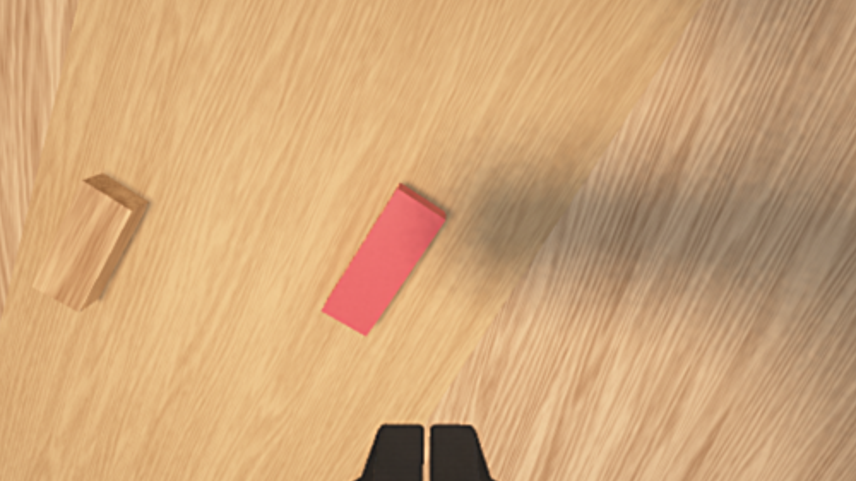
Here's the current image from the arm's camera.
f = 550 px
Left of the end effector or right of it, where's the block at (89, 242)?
Left.
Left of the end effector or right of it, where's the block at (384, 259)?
Left.
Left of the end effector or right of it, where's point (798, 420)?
Right.
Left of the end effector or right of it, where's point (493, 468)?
Right.
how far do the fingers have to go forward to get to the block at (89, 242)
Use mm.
193 millimetres.
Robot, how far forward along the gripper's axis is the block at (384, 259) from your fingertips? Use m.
0.194 metres.
